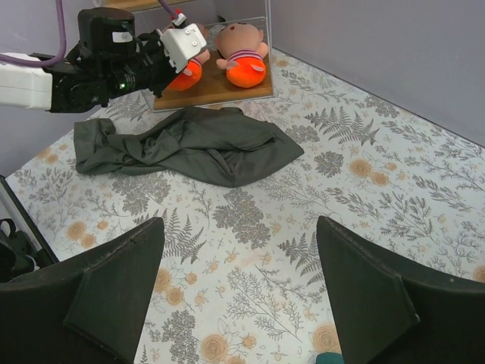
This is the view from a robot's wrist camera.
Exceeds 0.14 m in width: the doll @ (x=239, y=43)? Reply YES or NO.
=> NO
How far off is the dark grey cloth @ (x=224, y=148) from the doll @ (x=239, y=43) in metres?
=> It's about 0.252 m.
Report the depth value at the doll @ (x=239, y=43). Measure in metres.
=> Close to 0.672 m.
